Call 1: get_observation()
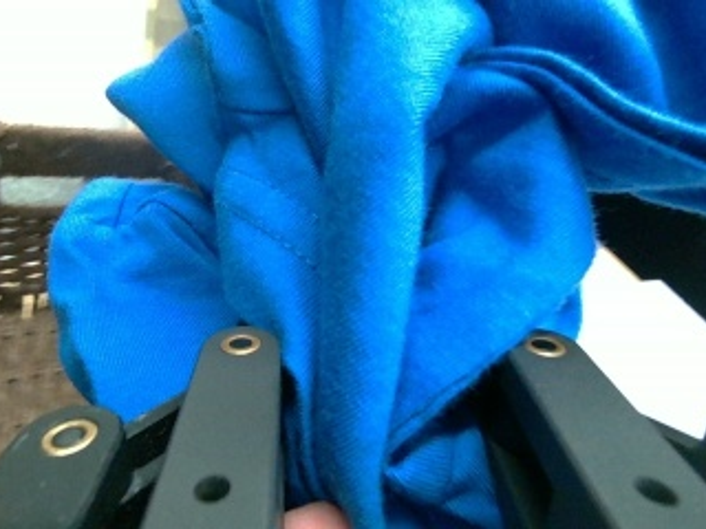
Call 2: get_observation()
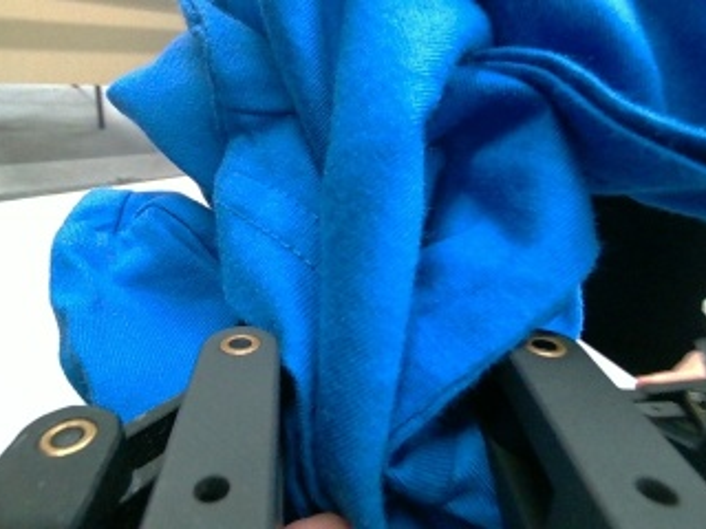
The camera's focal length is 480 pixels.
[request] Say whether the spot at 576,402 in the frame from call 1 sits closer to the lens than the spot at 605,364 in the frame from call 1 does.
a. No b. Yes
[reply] b
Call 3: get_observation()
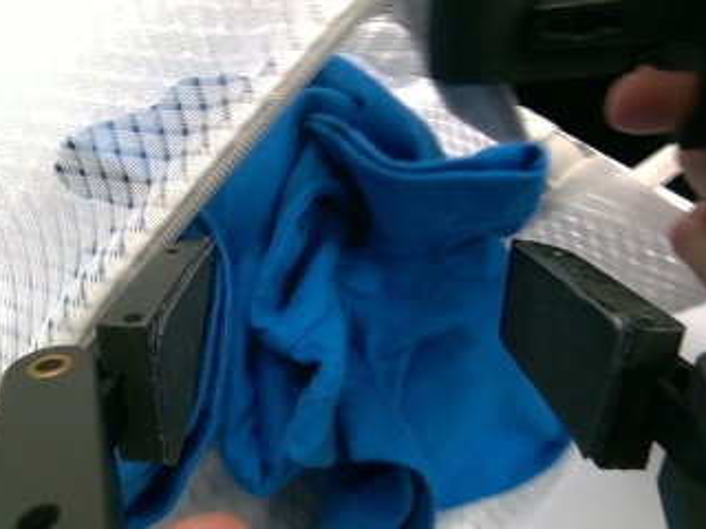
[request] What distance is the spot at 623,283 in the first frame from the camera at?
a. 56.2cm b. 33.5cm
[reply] a
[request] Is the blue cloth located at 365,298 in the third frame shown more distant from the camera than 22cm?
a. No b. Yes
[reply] a
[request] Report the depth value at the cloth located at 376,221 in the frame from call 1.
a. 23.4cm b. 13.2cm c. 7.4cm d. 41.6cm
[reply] c
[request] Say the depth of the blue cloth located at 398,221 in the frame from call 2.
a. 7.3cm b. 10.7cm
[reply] a
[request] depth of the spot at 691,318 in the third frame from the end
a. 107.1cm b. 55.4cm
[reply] b
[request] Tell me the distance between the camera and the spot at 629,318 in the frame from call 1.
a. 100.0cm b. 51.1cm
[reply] b
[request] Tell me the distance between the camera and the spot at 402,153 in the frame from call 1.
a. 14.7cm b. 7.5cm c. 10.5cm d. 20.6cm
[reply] b
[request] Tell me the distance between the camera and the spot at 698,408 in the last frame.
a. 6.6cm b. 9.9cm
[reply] a
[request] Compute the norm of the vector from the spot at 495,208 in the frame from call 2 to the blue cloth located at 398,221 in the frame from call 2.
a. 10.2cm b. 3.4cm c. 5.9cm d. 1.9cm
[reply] d
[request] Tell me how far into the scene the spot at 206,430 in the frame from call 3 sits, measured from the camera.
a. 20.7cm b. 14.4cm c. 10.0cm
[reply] c
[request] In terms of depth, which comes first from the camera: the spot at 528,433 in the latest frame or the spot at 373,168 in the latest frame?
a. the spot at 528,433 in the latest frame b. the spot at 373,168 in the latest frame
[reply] b
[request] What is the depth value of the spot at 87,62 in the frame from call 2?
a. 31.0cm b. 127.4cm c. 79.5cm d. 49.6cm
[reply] b
